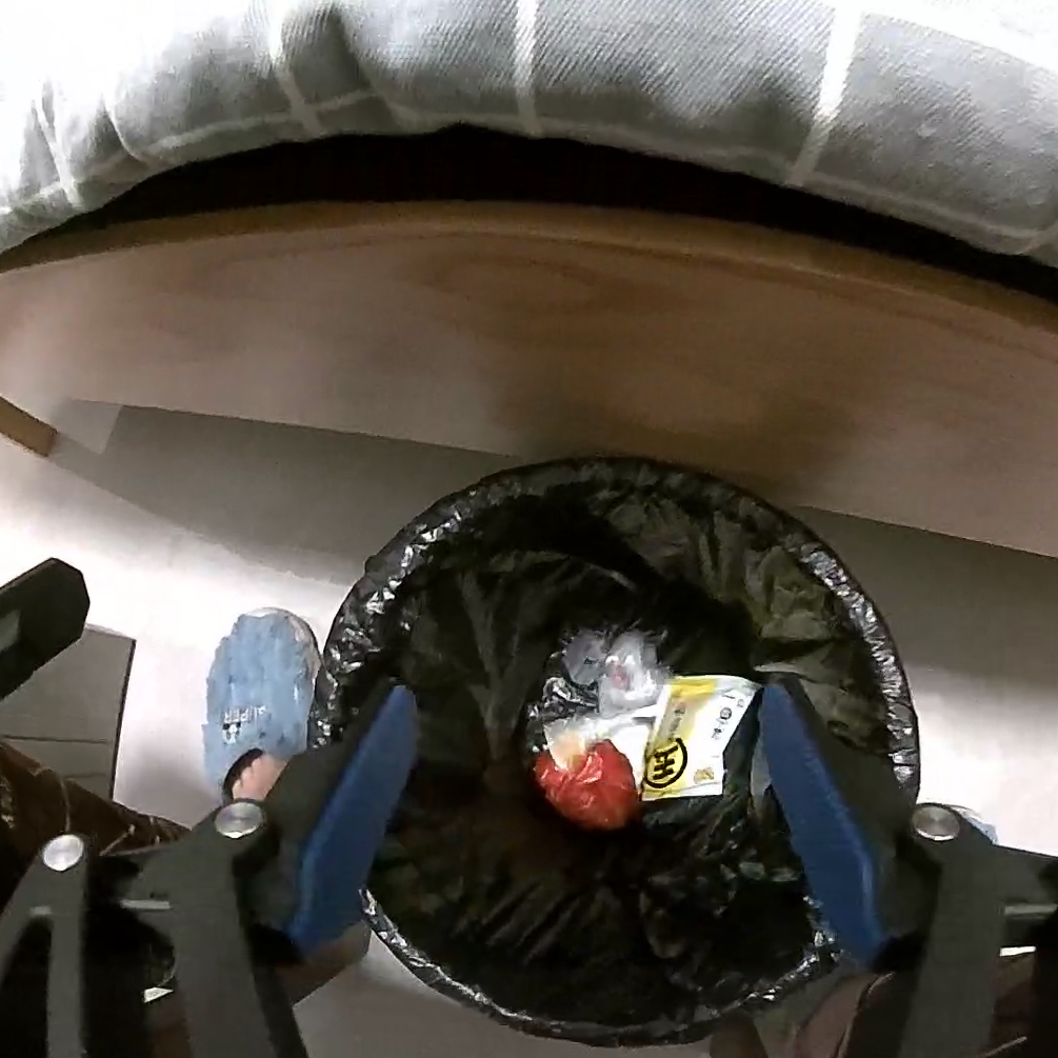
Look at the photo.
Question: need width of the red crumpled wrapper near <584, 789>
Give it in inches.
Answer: Around 2.8 in, I'd say.

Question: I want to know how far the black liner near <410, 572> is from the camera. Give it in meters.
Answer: Roughly 0.287 m.

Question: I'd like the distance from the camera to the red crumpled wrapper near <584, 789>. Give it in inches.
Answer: The camera is 18.2 in from the red crumpled wrapper near <584, 789>.

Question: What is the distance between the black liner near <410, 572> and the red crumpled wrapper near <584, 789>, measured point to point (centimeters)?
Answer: Approximately 26.1 cm.

